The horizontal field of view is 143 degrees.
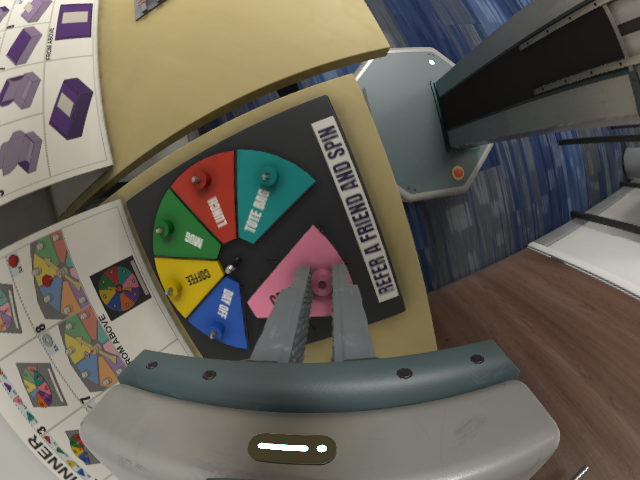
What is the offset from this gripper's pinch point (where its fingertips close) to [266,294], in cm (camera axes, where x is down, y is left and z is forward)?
(1.5, 4.8, 0.6)

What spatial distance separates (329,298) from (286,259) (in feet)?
0.159

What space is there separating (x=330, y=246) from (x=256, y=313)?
0.295 feet

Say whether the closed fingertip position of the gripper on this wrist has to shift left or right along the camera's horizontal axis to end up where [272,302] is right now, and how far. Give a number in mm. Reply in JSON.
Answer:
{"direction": "left", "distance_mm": 43}

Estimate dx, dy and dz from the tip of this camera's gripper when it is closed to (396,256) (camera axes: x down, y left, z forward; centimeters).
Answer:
(-1.3, -8.4, 7.2)

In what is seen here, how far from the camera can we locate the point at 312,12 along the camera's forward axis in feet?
0.709

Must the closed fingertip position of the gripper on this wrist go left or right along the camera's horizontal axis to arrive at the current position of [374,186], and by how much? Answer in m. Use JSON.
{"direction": "right", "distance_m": 0.055}

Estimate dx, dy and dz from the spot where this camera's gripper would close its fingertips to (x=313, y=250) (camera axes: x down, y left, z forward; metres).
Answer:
(-0.023, 0.007, -0.005)

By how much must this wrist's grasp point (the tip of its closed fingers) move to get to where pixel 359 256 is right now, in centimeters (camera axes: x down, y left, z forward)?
(-1.5, -3.8, 5.5)

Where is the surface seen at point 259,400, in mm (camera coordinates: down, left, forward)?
(42, 16, 57)

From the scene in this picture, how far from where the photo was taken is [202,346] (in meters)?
0.297

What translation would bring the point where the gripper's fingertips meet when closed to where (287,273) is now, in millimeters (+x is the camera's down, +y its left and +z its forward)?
(-4, 29, 0)

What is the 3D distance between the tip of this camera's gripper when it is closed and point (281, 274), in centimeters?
3.4

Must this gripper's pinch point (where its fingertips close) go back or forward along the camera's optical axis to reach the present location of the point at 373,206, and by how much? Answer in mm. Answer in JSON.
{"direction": "forward", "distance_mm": 61}

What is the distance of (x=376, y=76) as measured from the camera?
70.2 centimetres

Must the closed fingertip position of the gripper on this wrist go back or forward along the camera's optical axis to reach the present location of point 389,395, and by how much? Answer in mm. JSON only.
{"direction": "back", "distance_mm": 150}

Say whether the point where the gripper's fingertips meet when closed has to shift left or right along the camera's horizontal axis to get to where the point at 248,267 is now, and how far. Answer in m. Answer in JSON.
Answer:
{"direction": "left", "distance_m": 0.079}

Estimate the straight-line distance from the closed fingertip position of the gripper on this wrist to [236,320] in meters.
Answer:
0.138

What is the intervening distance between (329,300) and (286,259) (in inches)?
1.96

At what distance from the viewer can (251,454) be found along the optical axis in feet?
0.128
